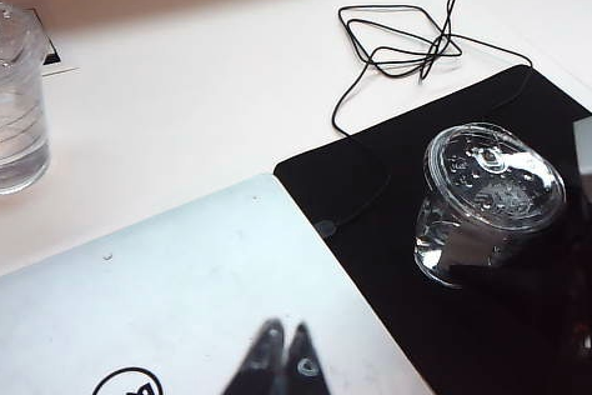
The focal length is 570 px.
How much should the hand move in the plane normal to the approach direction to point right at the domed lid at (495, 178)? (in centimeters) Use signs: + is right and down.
[11.1, 14.5]

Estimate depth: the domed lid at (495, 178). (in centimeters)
38.7

